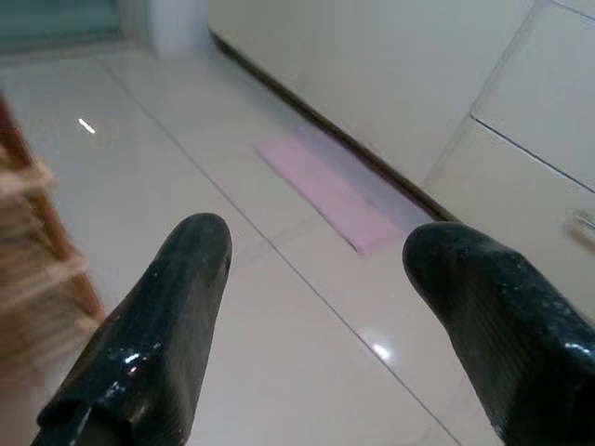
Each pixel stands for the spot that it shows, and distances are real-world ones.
### I'd like to know the distance between the point at column 253, row 216 and the point at column 297, row 186.
It's about 16.3 centimetres.

### I'd like to know the distance between the point at column 425, row 113 and the point at column 95, row 225.
It's about 80.6 centimetres.

### I'd like to know the distance between the point at column 391, row 147 and the point at column 508, row 422.
It's about 100.1 centimetres.

### what depth is the point at column 425, row 113 at
90.1 centimetres.

